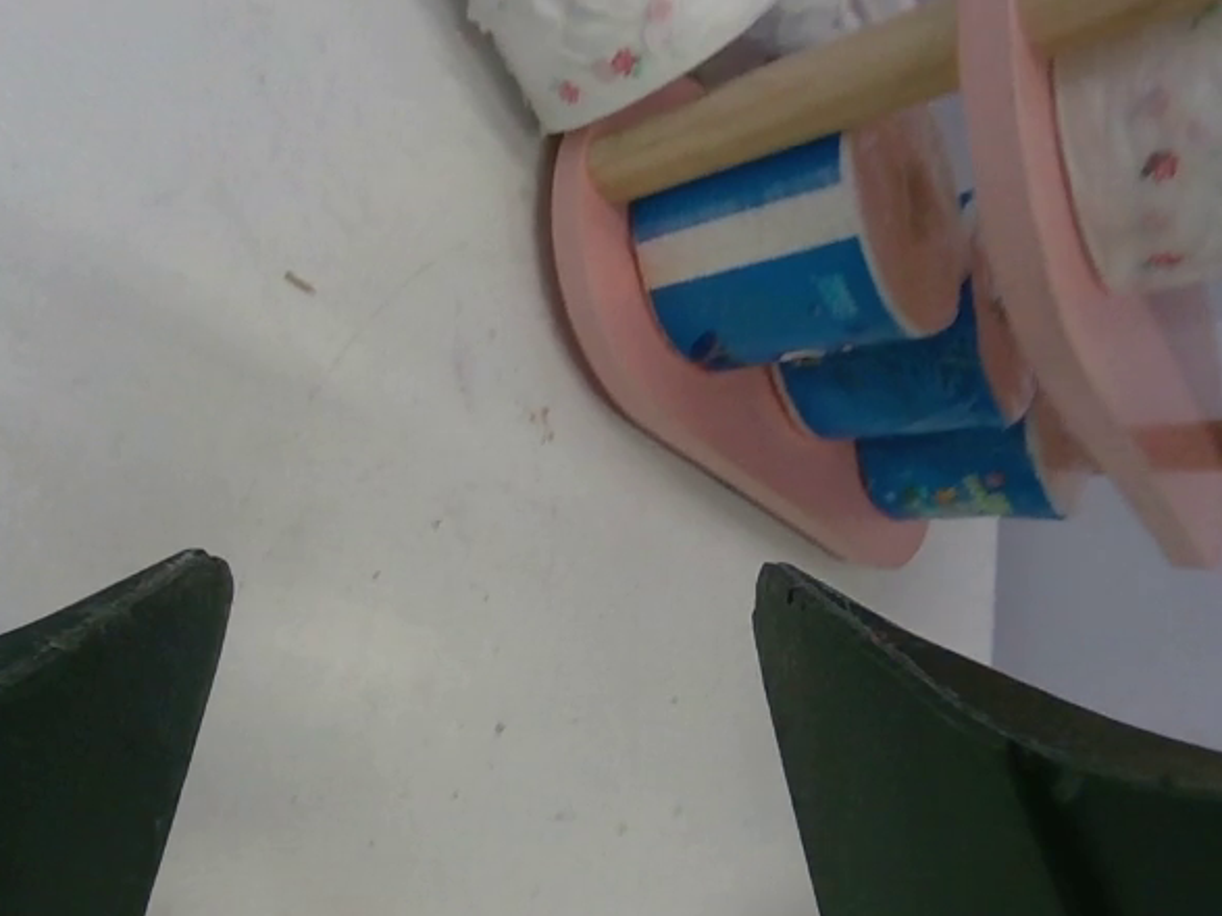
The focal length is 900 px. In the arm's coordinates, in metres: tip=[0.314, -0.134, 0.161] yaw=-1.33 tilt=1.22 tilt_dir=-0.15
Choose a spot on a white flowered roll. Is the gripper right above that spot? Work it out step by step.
White flowered roll: pixel (604, 26)
Where the gripper would land: (111, 590)
Error right in the image ≈ 0.129 m
Error up in the image ≈ 0.205 m
Image right, in the arm's axes = (cos(yaw), sin(yaw)) = (cos(-1.33), sin(-1.33)) = (0.238, -0.971)
Image up, in the arm's axes = (-sin(yaw), cos(yaw)) = (0.971, 0.238)
Move = error right × image right + error up × image up = 0.129 × (0.238, -0.971) + 0.205 × (0.971, 0.238) = (0.230, -0.076) m
New position = tip + move = (0.314, -0.134) + (0.230, -0.076) = (0.544, -0.210) m
Distance to move = √(0.230² + (-0.076)²) = 0.242 m
Lined up (within 0.02 m)? 0.242 ≥ 0.02, so no
